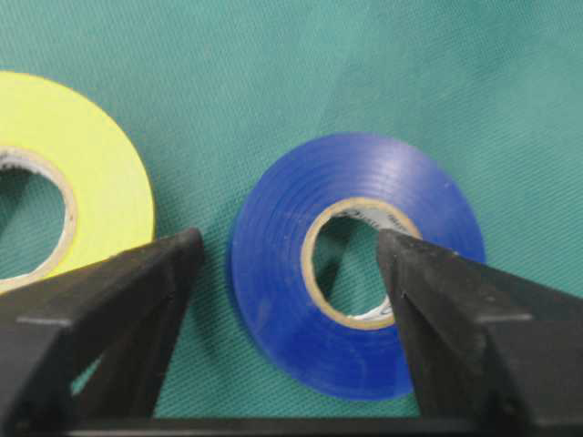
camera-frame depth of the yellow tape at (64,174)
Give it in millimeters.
147mm
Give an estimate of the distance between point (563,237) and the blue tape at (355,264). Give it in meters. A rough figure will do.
0.07m
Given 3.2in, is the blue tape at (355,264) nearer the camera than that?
no
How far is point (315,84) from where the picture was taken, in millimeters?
184mm
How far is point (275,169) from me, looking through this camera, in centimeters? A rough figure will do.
16cm
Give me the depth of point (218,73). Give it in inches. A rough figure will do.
7in
